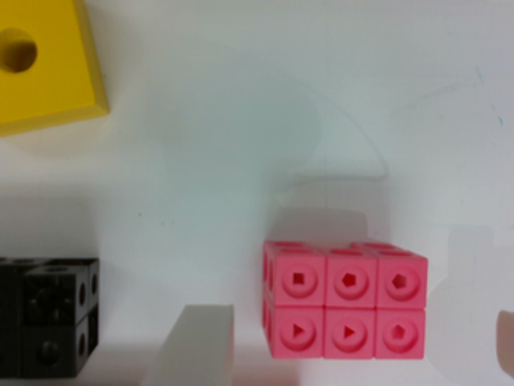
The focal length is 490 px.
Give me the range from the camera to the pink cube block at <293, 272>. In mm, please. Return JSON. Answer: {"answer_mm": 186}
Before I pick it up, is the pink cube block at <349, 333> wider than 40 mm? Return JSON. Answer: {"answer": false}
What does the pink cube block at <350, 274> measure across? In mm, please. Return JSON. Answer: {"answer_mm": 19}
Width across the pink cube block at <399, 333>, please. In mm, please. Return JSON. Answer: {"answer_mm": 18}
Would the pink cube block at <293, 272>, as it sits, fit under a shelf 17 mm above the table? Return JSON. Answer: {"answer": false}
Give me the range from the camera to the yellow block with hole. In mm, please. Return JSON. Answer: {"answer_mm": 184}
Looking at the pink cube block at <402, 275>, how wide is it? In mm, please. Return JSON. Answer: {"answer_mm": 19}
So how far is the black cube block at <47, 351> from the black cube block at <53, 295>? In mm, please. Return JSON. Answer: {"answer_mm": 21}
